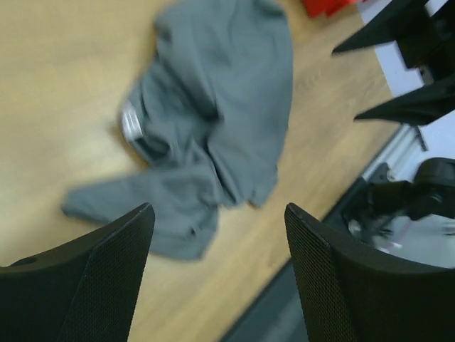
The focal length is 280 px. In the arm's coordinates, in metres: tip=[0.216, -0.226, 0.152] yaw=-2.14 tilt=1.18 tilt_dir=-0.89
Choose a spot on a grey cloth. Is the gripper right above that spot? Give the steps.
Grey cloth: at (209, 105)
Going straight down, the gripper lands at: (132, 218)
Gap right in the picture ≈ 0.054 m
Gap up in the picture ≈ 0.111 m
Picture right, in the arm's axes = (cos(yaw), sin(yaw)) = (cos(-2.14), sin(-2.14)) = (-0.539, -0.842)
Picture up, in the arm's axes = (-sin(yaw), cos(yaw)) = (0.842, -0.539)
Move = gap right * picture right + gap up * picture up = 0.054 * (-0.539, -0.842) + 0.111 * (0.842, -0.539) = (0.064, -0.105) m
Target = tip + move = (0.216, -0.226) + (0.064, -0.105) = (0.280, -0.331) m
Distance to move = sqrt(0.064^2 + (-0.105)^2) = 0.123 m
Lined up (within 0.02 m)? 0.123 >= 0.02, so no
